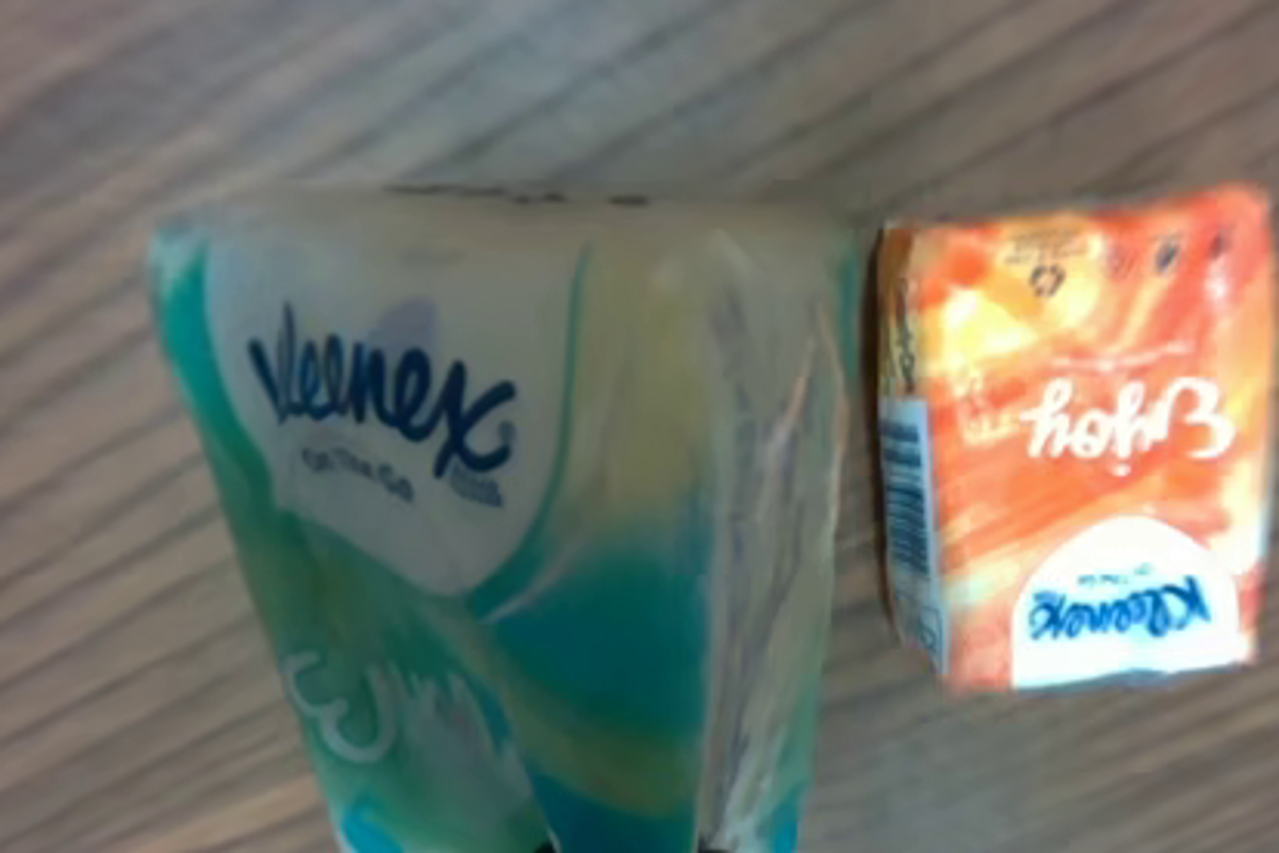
Relative to the printed black barcode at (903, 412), is steering to the left a move toward or away from it? Answer: away from
To retreat from the printed black barcode, should a gripper at the image's centre head left or right in the picture? Answer: left
